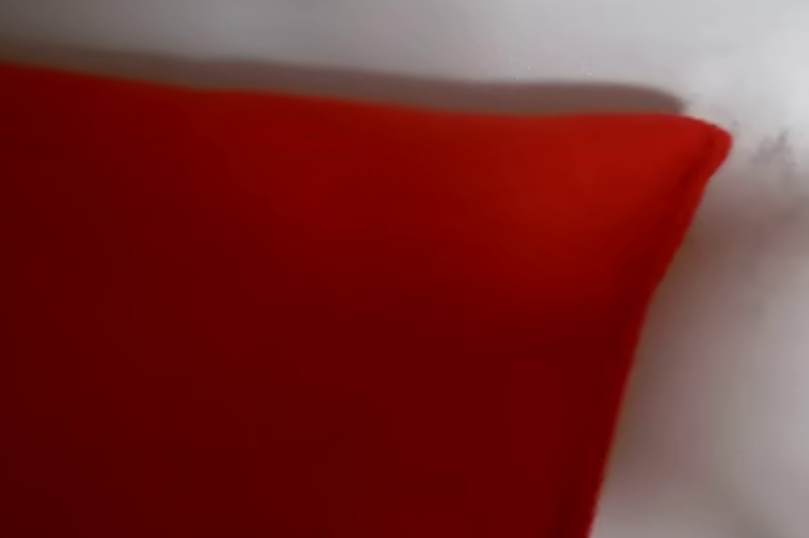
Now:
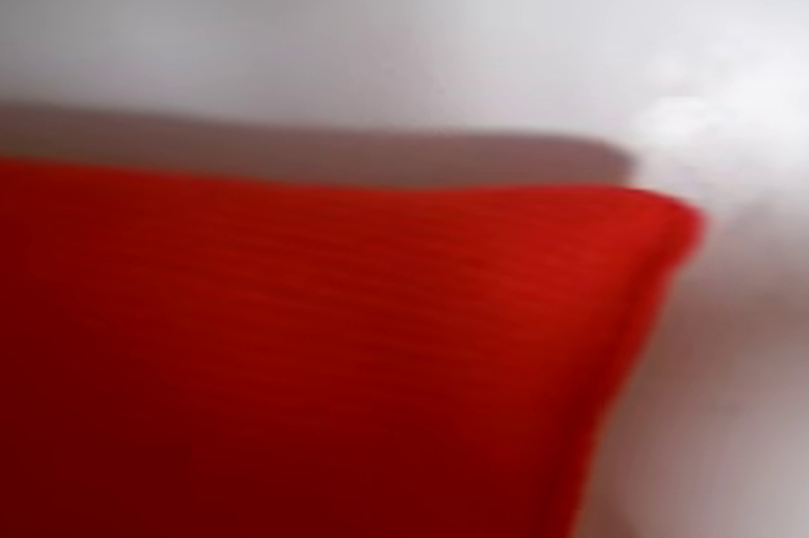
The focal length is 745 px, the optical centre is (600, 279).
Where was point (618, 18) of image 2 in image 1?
out of view
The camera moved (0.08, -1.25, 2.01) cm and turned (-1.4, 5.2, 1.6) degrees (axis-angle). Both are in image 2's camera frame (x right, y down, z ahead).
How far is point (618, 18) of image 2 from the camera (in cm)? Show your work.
In image 1: out of view, so can't triangulate
Depth: about 8.5 cm
